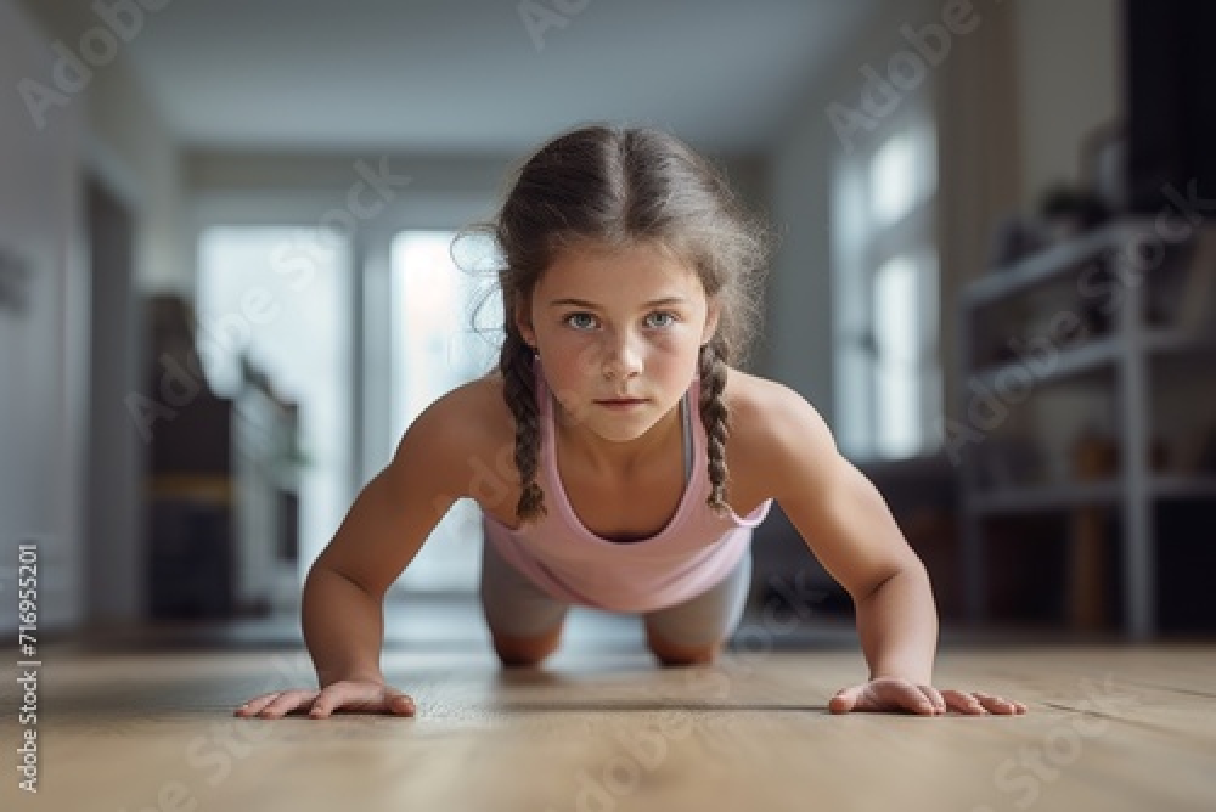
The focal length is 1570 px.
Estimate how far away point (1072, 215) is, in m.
4.402
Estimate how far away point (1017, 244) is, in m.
4.859
